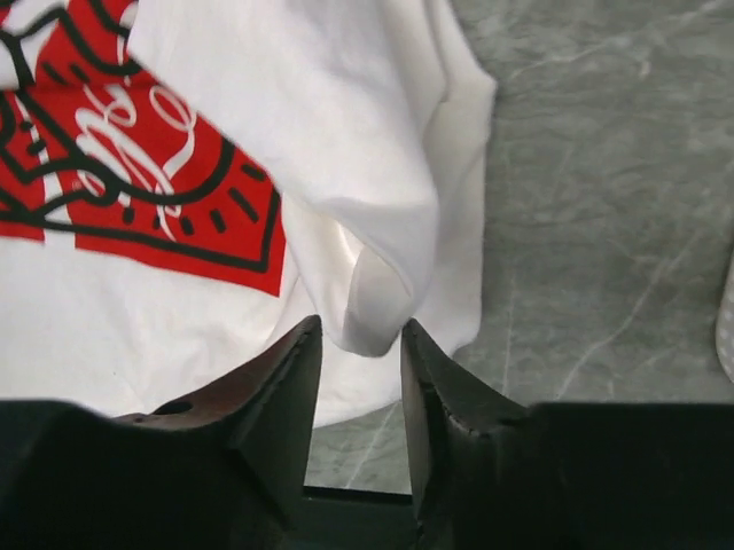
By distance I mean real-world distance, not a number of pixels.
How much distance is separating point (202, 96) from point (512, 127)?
0.536ft

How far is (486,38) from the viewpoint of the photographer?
9.53 inches

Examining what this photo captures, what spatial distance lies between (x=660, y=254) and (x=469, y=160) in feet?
0.418

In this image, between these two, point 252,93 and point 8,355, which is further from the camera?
point 8,355

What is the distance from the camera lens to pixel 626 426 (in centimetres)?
3.3

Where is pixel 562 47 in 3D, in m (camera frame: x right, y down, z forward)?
(0.101, -0.122, 0.242)

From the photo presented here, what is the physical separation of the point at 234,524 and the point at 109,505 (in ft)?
0.113

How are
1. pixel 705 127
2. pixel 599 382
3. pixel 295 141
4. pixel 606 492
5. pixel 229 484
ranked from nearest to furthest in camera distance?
pixel 606 492, pixel 229 484, pixel 295 141, pixel 705 127, pixel 599 382

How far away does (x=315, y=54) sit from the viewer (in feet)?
0.511

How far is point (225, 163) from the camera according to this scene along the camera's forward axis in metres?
0.257

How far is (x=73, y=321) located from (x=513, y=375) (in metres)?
0.278

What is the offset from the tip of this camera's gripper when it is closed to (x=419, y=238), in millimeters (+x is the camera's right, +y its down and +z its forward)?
(19, -30, 0)

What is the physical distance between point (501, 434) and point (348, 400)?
0.222 meters

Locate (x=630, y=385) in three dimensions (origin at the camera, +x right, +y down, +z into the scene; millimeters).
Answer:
(161, 71, 283)

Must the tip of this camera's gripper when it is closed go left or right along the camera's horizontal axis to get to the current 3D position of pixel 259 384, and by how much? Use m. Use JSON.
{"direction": "left", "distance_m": 0.018}

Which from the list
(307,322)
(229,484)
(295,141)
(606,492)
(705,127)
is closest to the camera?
(606,492)

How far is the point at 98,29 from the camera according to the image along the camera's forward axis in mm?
227

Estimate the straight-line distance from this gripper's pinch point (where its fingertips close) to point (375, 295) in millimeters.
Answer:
15

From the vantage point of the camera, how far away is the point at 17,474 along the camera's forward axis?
3.2cm

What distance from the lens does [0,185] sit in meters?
0.261

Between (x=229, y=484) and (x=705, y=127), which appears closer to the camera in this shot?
(x=229, y=484)

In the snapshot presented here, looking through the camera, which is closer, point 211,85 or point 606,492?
point 606,492

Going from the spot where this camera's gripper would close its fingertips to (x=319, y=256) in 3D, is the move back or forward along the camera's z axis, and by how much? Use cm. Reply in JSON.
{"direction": "forward", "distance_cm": 4.0}

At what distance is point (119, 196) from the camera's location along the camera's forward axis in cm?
26.1

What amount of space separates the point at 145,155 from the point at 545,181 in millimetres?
229

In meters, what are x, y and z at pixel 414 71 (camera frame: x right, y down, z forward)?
(0.020, -0.103, 0.231)

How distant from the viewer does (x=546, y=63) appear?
0.244 m
